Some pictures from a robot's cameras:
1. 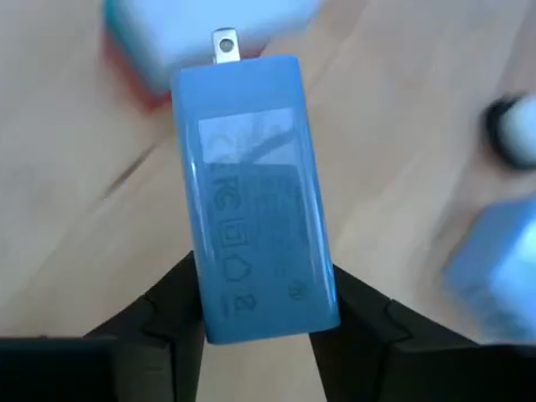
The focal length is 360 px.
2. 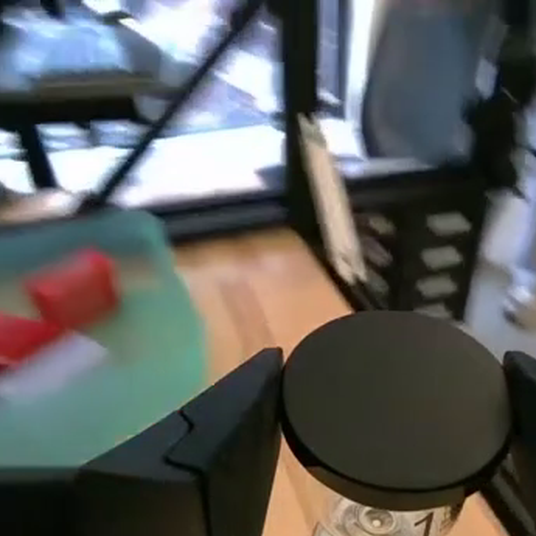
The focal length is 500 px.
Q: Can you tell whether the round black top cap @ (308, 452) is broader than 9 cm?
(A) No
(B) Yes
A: (A)
